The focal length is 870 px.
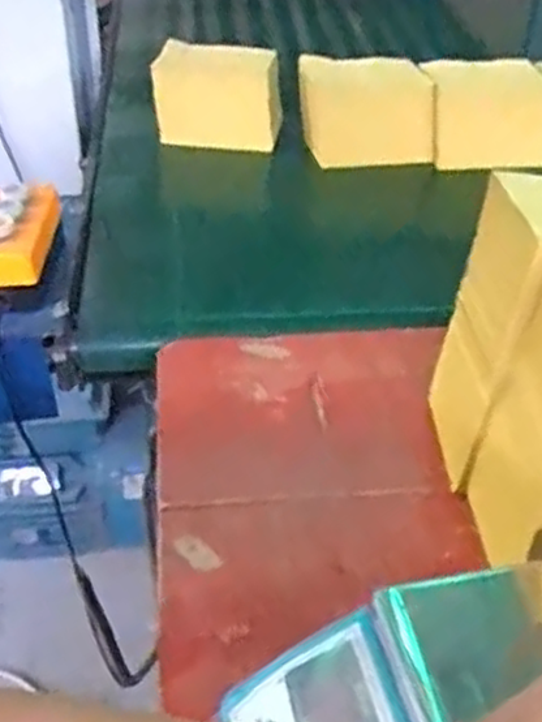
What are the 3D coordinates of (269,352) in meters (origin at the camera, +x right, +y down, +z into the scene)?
(-0.002, -0.008, 0.823)

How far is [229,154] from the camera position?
122.1cm

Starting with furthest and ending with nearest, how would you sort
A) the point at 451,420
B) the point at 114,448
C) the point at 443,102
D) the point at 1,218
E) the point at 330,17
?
the point at 330,17 > the point at 114,448 > the point at 443,102 > the point at 1,218 > the point at 451,420

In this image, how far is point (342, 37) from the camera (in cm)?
234.4

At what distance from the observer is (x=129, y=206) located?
124.4cm

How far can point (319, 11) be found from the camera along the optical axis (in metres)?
2.176

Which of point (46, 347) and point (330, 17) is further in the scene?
point (330, 17)

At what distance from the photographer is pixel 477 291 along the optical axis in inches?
26.53

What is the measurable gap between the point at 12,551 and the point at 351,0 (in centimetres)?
163.9

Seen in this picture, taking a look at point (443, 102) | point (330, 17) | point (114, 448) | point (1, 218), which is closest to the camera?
point (1, 218)

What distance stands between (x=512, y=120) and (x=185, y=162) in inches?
17.62

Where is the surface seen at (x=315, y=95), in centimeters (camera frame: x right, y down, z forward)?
(6.1, -35.8, 115.6)

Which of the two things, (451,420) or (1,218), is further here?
(1,218)

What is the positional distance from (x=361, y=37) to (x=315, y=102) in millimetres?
1411

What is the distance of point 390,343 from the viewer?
856 mm

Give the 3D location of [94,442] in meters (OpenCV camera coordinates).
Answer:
(-0.270, 0.124, 1.339)

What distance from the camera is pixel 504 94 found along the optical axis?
43.85 inches

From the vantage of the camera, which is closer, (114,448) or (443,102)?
(443,102)

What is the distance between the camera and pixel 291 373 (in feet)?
2.582

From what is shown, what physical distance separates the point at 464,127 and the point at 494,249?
1.775 feet

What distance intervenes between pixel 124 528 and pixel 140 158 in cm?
58.3

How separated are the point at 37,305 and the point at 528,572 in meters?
0.550

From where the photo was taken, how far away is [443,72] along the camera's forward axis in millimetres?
1169
